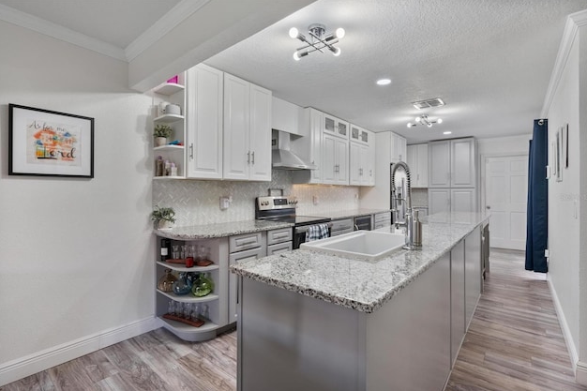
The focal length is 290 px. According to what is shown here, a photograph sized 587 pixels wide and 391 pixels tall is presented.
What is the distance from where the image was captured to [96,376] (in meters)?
1.93

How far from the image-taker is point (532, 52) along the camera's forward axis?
2.41 metres

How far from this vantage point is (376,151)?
5.81 m

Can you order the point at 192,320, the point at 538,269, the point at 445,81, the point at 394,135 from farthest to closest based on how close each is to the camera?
the point at 394,135 > the point at 538,269 > the point at 445,81 > the point at 192,320

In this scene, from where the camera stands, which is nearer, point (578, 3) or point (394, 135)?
point (578, 3)

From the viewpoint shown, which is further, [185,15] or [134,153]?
[134,153]

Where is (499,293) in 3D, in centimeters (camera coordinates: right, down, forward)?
(246, 116, 349)

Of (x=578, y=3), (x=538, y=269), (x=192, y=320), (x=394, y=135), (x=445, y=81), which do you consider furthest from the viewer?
(x=394, y=135)

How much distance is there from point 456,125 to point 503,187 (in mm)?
2107

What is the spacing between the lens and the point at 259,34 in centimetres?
218

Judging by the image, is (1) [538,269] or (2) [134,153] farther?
(1) [538,269]

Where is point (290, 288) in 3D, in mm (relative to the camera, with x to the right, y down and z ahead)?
(-12, 338, 1064)

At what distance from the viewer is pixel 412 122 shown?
483 cm

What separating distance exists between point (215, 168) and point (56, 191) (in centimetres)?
118

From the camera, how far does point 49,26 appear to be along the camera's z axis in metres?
2.02

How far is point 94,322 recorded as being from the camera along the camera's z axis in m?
2.26

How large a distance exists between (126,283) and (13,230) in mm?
853

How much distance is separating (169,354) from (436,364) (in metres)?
1.83

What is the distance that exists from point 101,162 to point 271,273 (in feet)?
6.13

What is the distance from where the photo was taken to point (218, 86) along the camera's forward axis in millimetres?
2759

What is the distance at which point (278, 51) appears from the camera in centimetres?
242

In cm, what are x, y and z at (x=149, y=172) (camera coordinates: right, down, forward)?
(-126, -21, 257)

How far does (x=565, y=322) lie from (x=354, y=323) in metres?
2.60
